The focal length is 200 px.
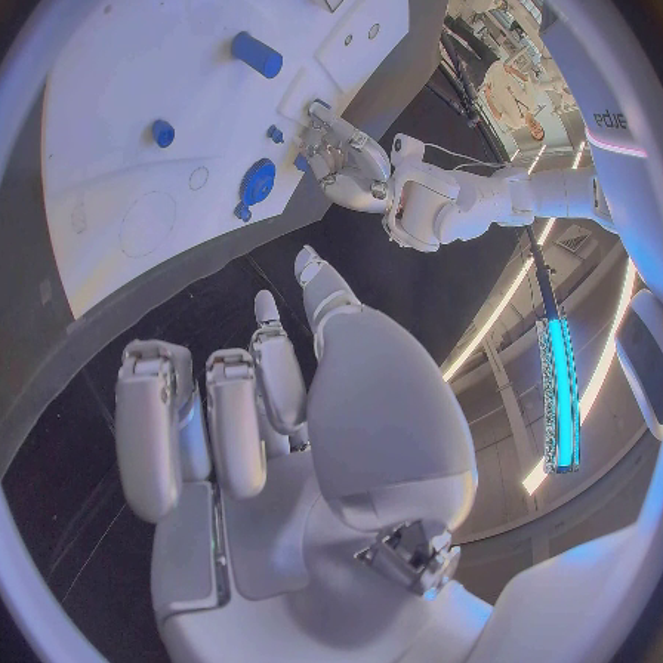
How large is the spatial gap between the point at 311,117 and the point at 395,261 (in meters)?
0.927

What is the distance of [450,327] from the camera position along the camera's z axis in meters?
1.178

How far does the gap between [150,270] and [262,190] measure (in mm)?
171

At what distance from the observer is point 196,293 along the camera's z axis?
2.305ft

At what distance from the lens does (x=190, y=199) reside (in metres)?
0.161

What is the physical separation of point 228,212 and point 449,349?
1.371m

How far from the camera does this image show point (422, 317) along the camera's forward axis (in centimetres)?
115.1

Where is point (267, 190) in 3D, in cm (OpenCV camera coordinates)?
(-9.2, -16.4, 25.2)

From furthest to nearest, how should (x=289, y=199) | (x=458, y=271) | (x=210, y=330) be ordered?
(x=458, y=271) > (x=210, y=330) > (x=289, y=199)

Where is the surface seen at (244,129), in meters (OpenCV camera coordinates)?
(-0.089, -0.170, 0.156)

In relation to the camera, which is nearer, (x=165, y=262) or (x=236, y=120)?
(x=236, y=120)

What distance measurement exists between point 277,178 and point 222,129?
0.560ft

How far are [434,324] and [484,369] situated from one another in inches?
74.21

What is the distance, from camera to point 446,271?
1.076m

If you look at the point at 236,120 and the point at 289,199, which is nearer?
the point at 236,120

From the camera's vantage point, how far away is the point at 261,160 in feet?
0.713

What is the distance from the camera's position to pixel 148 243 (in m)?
0.143

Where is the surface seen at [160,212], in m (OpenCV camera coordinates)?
(-0.162, -0.092, 0.134)

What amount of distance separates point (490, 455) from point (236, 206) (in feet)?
10.582

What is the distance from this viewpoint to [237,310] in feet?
2.742

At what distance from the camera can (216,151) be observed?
145 millimetres

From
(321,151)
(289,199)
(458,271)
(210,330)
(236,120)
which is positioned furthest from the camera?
(458,271)

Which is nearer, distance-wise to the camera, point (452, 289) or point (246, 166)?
point (246, 166)
